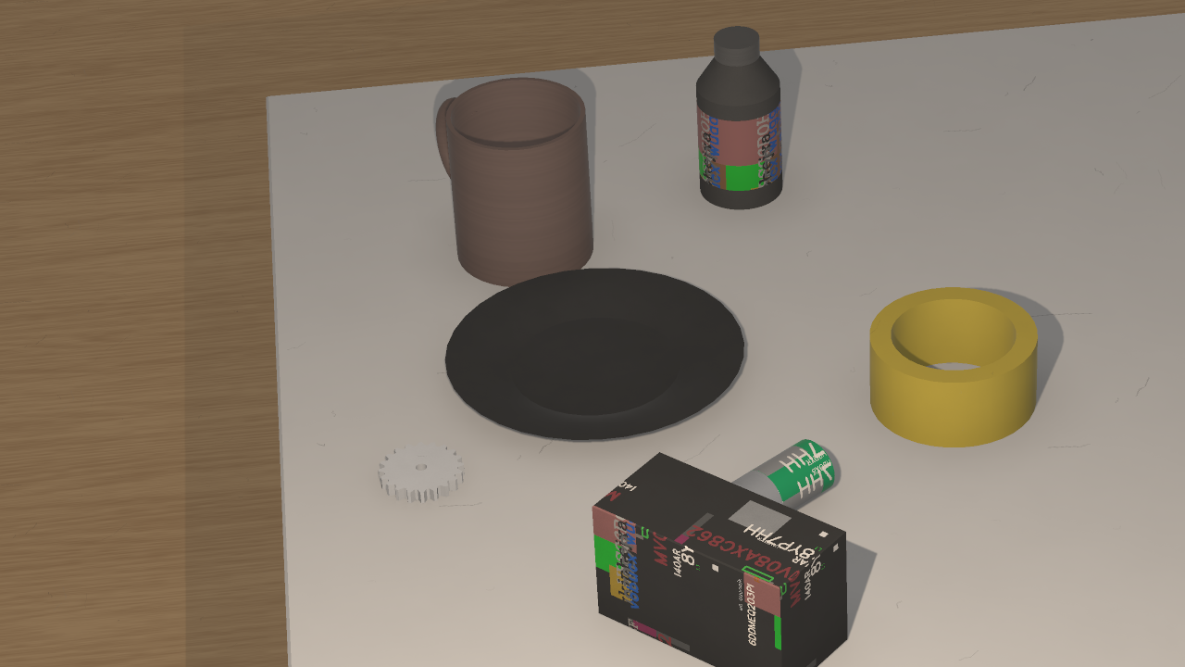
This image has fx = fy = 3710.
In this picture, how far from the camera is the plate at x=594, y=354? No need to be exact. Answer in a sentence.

The camera is 233 cm from the plate at x=594, y=354.

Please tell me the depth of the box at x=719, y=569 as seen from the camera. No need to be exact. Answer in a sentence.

The depth is 204 cm.

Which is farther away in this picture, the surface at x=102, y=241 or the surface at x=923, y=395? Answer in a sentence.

I'd go with the surface at x=102, y=241.

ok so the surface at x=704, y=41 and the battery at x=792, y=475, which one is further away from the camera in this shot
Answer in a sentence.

That would be the surface at x=704, y=41.

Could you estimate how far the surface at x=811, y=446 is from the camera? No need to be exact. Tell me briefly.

Roughly 219 cm from the viewpoint.

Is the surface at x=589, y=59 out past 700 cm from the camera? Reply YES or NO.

NO.

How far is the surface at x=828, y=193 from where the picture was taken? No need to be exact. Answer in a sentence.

The camera is 248 cm from the surface at x=828, y=193.

